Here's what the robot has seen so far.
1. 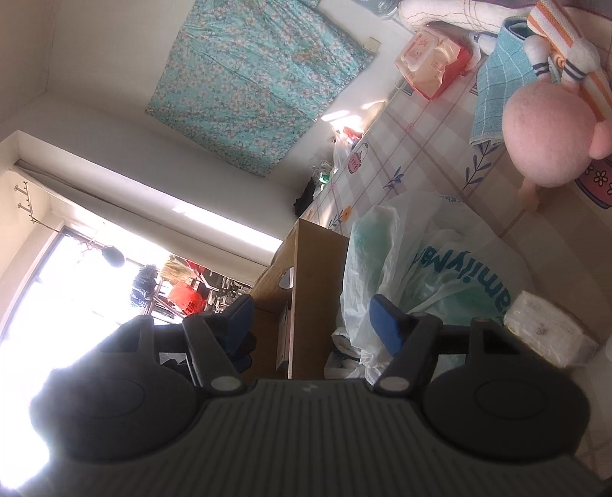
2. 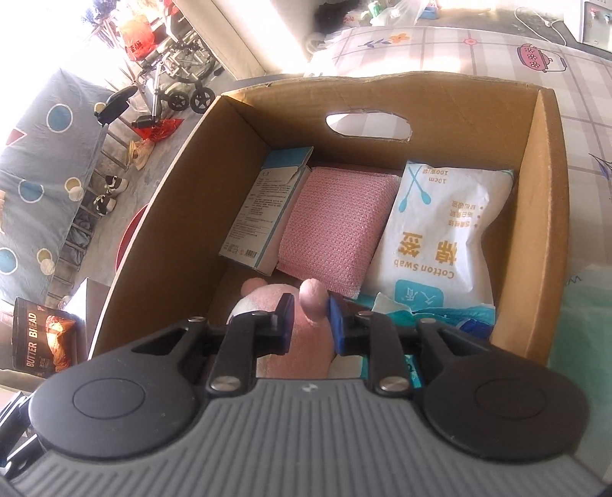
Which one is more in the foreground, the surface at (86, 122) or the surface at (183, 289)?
The closer one is the surface at (183, 289).
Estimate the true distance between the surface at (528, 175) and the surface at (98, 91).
About 96.6 in apart.
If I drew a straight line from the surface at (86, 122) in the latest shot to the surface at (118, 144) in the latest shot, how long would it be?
Best guess: 13.4 in.
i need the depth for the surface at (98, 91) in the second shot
The camera is 60.0 in from the surface at (98, 91) in the second shot.
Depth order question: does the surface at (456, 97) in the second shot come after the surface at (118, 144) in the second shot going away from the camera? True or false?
False
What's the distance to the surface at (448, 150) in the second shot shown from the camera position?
I'd estimate 8.9 in.
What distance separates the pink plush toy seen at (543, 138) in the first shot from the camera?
Roughly 5.9 in from the viewpoint.
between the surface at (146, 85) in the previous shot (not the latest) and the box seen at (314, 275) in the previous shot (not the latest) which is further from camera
It would be the surface at (146, 85) in the previous shot (not the latest).
